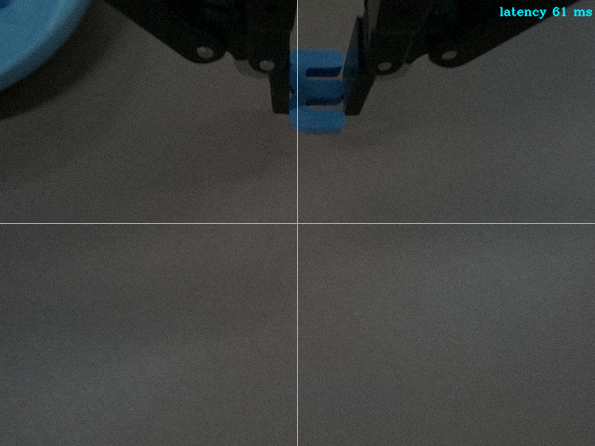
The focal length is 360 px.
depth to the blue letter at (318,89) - 15.1 centimetres
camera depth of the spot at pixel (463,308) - 18.6 centimetres
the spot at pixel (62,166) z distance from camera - 19.1 centimetres
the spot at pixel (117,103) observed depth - 20.1 centimetres
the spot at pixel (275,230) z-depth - 19.0 centimetres
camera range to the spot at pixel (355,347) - 17.9 centimetres
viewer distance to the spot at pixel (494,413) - 17.6 centimetres
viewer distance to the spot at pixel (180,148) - 19.7 centimetres
